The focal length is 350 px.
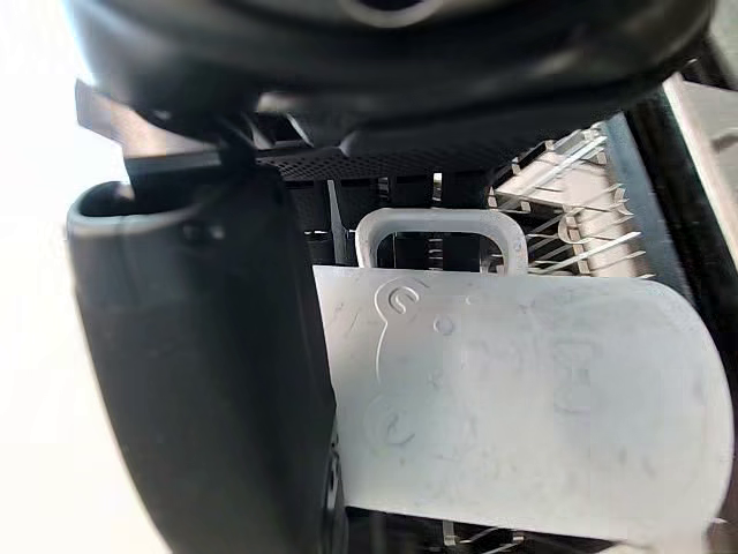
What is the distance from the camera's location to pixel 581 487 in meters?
0.075

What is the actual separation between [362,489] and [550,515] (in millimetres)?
41

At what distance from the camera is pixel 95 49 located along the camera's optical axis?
44 mm

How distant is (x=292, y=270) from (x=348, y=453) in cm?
4.8

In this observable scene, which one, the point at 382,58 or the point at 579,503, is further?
the point at 579,503

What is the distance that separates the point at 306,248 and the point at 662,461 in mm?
87

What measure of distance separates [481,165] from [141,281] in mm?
77

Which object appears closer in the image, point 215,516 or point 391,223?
point 215,516

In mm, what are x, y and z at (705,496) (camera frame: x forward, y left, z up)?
(72, -69, -46)

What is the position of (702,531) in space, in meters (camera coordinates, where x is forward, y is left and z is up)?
(0.072, -0.069, -0.053)

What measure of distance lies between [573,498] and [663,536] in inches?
0.79

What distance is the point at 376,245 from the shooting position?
124 mm

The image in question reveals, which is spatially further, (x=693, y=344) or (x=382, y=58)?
(x=693, y=344)

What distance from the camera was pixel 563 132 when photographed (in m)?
0.063

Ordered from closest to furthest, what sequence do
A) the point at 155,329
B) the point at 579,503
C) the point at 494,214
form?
the point at 155,329
the point at 579,503
the point at 494,214

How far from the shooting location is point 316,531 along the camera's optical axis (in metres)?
0.067

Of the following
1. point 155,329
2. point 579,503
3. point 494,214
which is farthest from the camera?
point 494,214

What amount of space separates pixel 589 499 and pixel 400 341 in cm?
5.2

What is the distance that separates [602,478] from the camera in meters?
0.075

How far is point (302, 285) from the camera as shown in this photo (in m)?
0.062

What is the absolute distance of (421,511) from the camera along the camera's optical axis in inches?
3.02

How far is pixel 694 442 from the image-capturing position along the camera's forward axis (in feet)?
0.241

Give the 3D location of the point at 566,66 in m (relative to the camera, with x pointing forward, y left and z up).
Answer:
(0.048, -0.026, 0.030)
